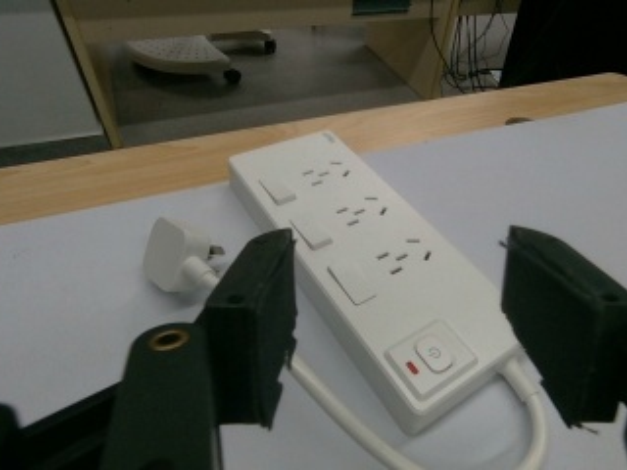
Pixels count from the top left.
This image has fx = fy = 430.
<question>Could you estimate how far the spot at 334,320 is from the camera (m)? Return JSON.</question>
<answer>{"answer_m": 0.23}</answer>
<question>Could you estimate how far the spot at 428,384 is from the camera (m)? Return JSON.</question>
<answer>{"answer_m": 0.19}</answer>
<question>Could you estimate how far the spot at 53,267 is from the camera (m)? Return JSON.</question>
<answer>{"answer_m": 0.27}</answer>
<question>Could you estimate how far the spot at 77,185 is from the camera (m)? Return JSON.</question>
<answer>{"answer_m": 0.36}</answer>
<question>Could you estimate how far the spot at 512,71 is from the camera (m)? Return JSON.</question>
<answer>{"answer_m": 1.29}</answer>
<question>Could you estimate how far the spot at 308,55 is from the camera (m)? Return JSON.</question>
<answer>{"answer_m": 2.05}</answer>
